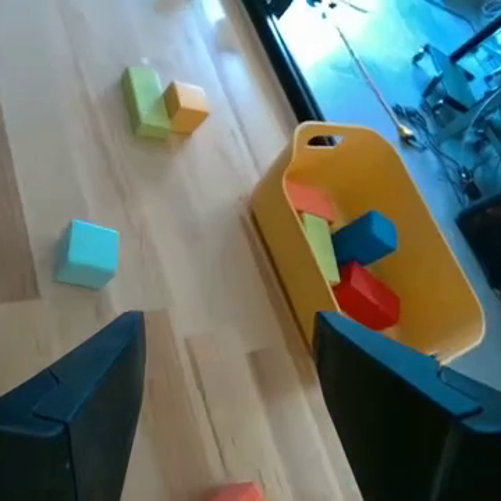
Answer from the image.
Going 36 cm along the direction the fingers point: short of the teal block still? No.
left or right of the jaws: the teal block Left.
